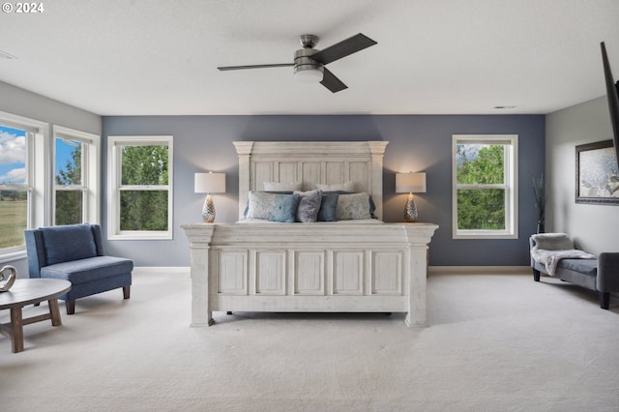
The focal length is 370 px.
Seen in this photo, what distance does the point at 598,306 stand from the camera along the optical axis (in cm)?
393

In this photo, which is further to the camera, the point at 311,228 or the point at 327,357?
the point at 311,228

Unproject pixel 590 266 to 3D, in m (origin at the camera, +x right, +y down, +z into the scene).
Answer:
(3.07, 0.66, 4.08)

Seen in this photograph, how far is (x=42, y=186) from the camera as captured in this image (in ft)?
15.1

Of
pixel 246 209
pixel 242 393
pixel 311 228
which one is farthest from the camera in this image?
pixel 246 209

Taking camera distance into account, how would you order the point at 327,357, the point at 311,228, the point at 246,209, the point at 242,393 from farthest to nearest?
the point at 246,209
the point at 311,228
the point at 327,357
the point at 242,393

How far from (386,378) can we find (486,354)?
0.88m

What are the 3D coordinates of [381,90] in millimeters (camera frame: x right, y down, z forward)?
(855, -1372, 4430)

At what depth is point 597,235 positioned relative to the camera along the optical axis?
4789 millimetres

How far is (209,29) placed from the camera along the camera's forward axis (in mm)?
2807

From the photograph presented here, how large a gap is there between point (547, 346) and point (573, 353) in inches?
6.4

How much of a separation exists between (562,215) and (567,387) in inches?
154

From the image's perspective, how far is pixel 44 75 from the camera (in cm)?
388

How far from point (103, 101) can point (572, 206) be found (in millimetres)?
6541

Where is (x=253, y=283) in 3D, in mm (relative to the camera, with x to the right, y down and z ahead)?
(-492, 688, 3299)

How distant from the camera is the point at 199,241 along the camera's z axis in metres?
3.23

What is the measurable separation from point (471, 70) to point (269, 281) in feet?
9.30

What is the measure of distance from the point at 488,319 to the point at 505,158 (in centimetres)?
334

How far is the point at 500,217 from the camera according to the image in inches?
233

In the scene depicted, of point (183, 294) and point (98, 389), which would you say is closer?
point (98, 389)

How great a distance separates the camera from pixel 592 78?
3926mm

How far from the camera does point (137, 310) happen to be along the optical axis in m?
3.78
